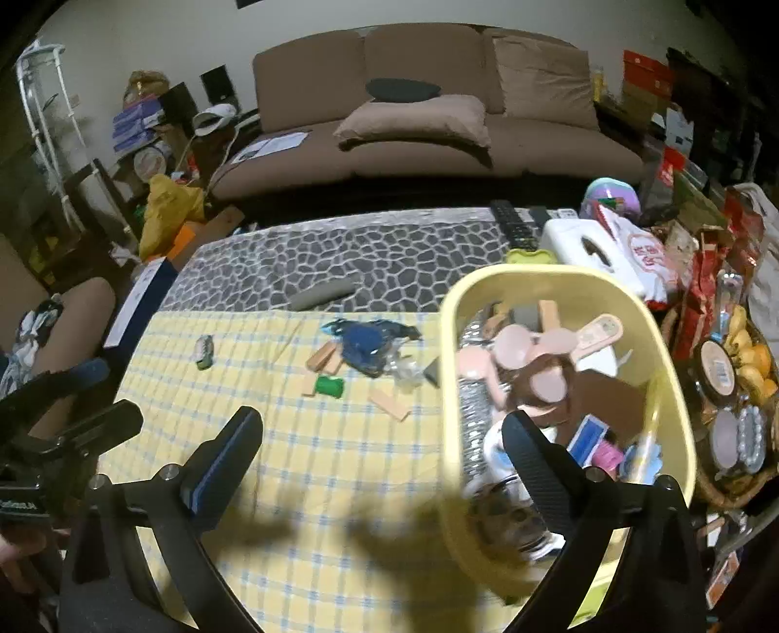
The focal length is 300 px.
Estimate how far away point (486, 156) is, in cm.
85.1
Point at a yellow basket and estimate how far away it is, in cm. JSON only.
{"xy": [583, 293], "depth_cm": 24.9}
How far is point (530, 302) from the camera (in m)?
0.267
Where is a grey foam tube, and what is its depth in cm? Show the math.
Position in the image: (336, 288)
Endpoints: (288, 305), (354, 282)
Apparent size = sqrt((354 - 288)^2 + (305 - 282)^2) = 70 px
Actual size ≈ 10.9 cm
Depth = focal length * actual size / apparent size = 300 * 10.9 / 70 = 46.7 cm
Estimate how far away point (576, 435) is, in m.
0.163
